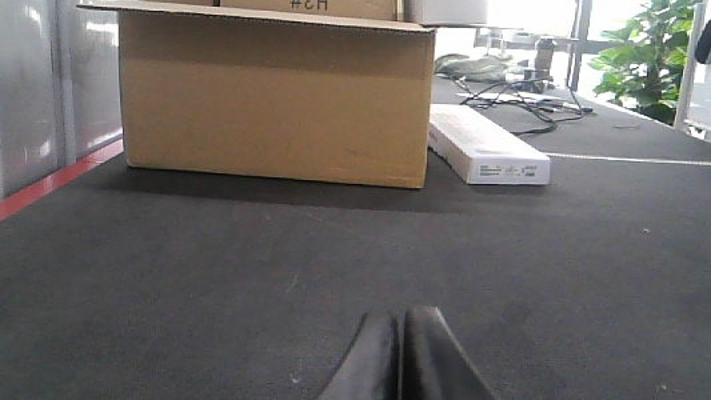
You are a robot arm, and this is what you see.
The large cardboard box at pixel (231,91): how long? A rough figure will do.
Roughly 0.44 metres at its longest.
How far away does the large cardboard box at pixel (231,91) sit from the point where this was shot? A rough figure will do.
0.94 metres from the camera.
